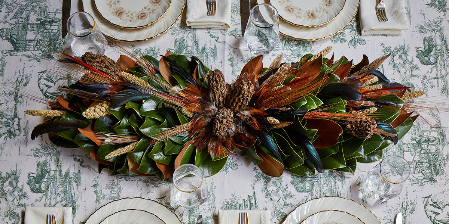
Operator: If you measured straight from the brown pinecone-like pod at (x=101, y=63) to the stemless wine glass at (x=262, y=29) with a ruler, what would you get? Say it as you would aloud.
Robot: Forty-one centimetres.
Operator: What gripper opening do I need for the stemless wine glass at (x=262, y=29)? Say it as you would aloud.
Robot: Eight centimetres.
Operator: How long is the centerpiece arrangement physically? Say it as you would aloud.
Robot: Eighty-eight centimetres.
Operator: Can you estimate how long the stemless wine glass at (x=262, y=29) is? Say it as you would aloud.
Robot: Thirteen centimetres.
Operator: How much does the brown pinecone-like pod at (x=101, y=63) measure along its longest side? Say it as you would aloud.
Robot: Nine centimetres.
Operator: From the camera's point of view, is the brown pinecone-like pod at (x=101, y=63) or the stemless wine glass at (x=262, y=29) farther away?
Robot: The stemless wine glass.
